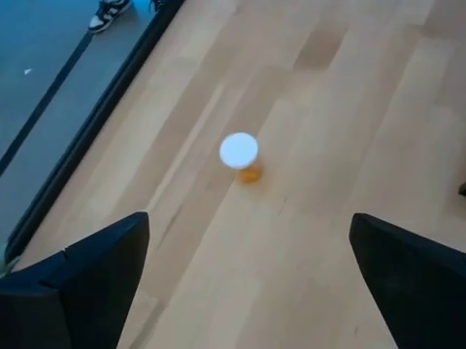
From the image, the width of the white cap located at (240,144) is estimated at 4 centimetres.
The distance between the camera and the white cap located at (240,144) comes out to 37 centimetres.
